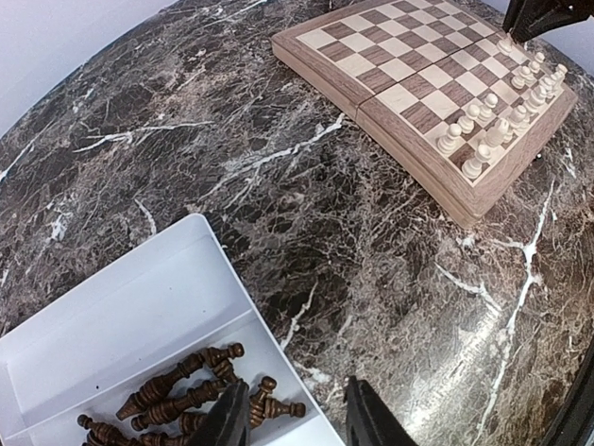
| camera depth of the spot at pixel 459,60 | 30.4 cm |
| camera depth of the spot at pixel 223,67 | 33.9 cm |
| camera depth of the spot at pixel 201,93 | 32.3 cm |
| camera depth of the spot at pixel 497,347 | 21.1 cm |
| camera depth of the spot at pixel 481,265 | 23.9 cm |
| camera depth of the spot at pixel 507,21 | 20.6 cm |
